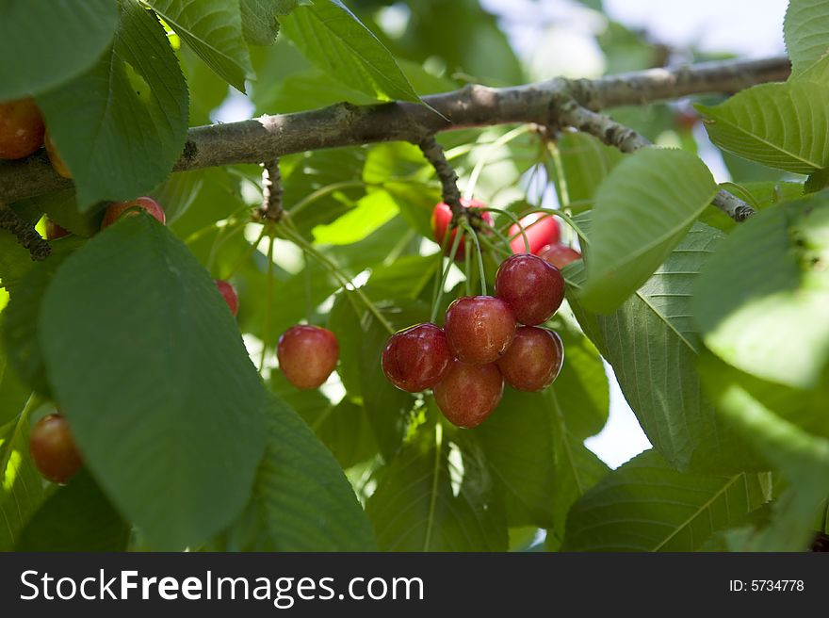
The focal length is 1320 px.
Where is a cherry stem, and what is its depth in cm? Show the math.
Position in the image: (268, 304)
Edges: (260, 373), (272, 236)
Size in the image = sqrt((272 - 260)^2 + (373 - 236)^2) = 138 px
Physical size: about 4.9 cm
Depth = focal length * physical size / size in the image = 1320 * 4.9 / 138 = 46.9 cm
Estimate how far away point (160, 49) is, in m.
0.354
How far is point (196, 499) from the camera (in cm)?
29.1
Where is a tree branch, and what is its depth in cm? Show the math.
Position in the image: (634, 144)
Edges: (562, 105), (753, 214)
Size in the image = sqrt((753 - 562)^2 + (214 - 105)^2) = 220 px
Physical size: about 7.4 cm
Depth = focal length * physical size / size in the image = 1320 * 7.4 / 220 = 44.4 cm
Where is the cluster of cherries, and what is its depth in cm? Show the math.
Position in the image: (488, 327)
Edges: (437, 402), (558, 225)
Size in the image = sqrt((558 - 437)^2 + (402 - 225)^2) = 214 px
Physical size: about 6.2 cm
Depth = focal length * physical size / size in the image = 1320 * 6.2 / 214 = 38.2 cm
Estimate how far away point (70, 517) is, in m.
0.338
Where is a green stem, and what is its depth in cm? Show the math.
Position in the image: (334, 271)
Edges: (280, 221), (395, 331)
Size in the image = sqrt((395 - 280)^2 + (331 - 221)^2) = 159 px
Physical size: about 5.5 cm
Depth = focal length * physical size / size in the image = 1320 * 5.5 / 159 = 45.7 cm
